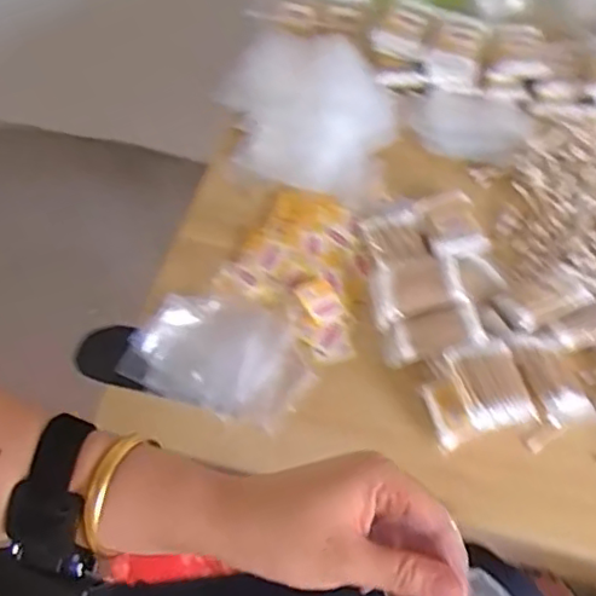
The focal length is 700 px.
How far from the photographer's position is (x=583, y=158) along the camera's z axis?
73.9 centimetres

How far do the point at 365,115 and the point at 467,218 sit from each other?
0.179 meters

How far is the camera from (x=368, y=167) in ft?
2.467

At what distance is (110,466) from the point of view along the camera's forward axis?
1.169 feet

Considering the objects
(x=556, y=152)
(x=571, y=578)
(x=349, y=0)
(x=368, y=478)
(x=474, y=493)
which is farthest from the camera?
(x=571, y=578)

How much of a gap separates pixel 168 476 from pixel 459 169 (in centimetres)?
52.9

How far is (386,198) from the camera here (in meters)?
0.747

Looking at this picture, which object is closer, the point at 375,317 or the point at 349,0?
the point at 375,317

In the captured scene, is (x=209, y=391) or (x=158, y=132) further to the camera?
(x=158, y=132)

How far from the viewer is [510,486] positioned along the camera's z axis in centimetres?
58.1

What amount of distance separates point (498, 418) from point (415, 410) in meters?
0.074

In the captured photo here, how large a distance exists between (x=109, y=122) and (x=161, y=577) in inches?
52.01

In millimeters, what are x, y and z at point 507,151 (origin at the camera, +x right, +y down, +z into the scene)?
(228, -159, 758)

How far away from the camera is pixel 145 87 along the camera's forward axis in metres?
1.304

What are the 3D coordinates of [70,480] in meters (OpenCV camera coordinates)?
(-0.114, 0.092, 0.350)

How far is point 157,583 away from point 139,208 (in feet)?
3.394

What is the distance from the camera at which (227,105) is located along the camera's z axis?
2.606 feet

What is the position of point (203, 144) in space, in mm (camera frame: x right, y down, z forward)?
(-235, -382, 1734)

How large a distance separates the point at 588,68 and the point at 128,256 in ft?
3.305

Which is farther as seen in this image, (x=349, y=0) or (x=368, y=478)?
(x=349, y=0)

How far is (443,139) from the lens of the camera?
0.772 metres

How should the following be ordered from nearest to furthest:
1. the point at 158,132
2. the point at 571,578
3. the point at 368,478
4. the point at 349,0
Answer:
the point at 368,478
the point at 349,0
the point at 571,578
the point at 158,132

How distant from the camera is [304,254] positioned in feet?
2.299
